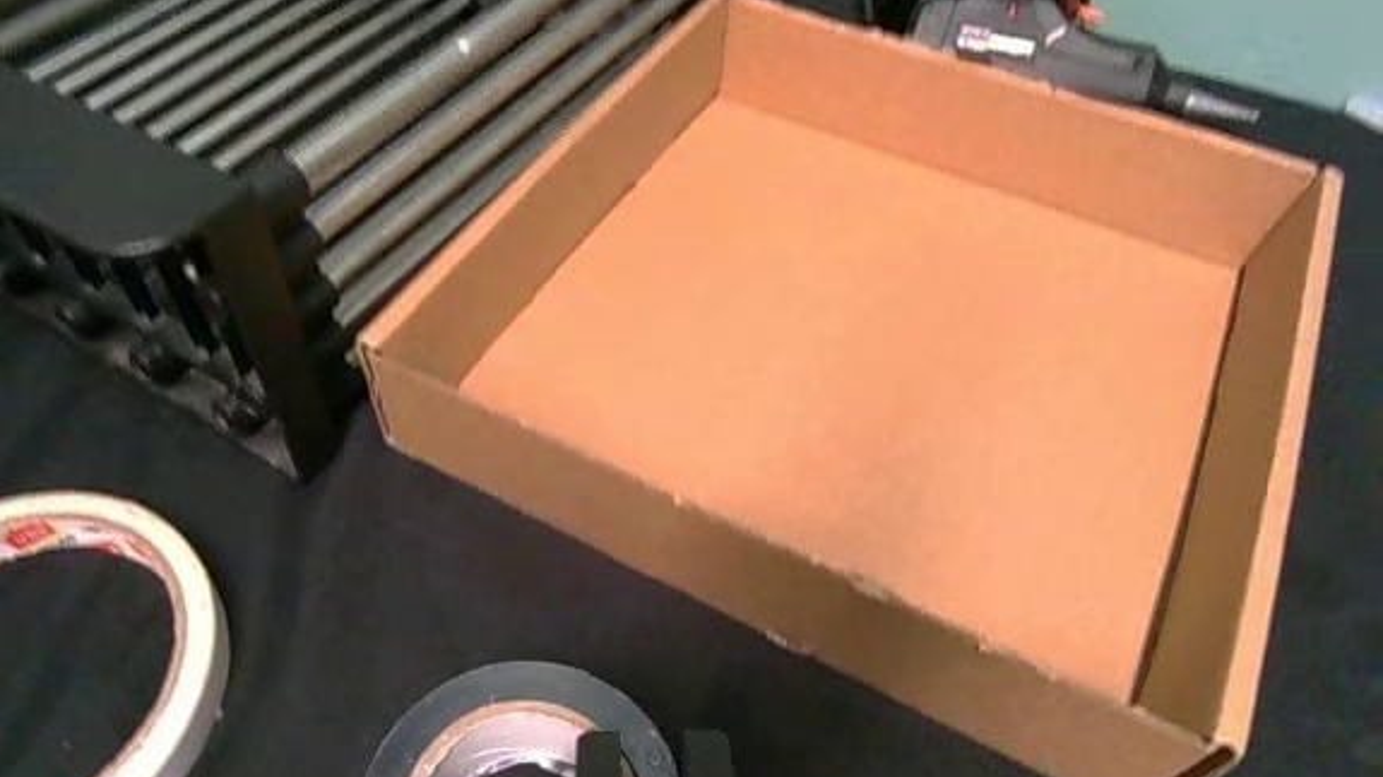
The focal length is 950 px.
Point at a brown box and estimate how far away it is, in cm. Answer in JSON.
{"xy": [910, 350], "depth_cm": 27.7}
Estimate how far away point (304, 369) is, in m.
0.22
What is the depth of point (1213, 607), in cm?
20.1
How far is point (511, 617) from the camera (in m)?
0.22
